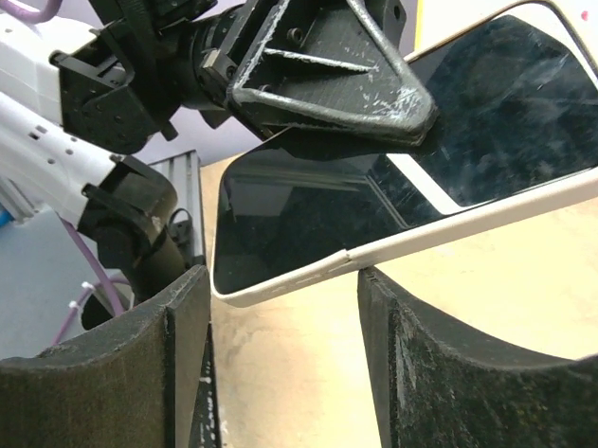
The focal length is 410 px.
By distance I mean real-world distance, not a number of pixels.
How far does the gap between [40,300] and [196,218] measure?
0.22m

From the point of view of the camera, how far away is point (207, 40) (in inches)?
8.78

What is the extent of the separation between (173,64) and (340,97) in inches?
5.74

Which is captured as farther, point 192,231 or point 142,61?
point 192,231

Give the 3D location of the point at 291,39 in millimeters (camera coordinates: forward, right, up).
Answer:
(177, -3, 79)

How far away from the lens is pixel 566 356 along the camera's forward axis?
31.5 cm

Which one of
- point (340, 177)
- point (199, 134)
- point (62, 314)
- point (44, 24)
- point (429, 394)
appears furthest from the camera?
point (199, 134)

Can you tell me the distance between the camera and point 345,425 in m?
0.31

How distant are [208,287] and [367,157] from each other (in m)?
0.07

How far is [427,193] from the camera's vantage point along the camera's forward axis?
12.7 centimetres

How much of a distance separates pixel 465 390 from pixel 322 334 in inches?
12.88

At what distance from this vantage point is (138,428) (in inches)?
3.02

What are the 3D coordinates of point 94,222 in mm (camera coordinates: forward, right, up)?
(365, -185, 2)

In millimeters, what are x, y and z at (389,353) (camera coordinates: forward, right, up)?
(104, 23, -33)

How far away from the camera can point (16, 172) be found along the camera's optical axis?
351 millimetres

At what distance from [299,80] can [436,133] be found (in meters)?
0.07

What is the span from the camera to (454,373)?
2.54 inches

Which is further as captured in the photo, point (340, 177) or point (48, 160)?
point (48, 160)

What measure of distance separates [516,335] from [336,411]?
0.16 meters

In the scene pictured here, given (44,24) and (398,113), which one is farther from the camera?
(44,24)

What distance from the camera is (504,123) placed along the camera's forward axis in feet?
0.40

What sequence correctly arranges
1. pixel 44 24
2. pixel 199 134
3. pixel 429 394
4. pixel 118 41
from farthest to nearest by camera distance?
pixel 199 134 > pixel 44 24 > pixel 118 41 > pixel 429 394

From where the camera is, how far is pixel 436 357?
72mm
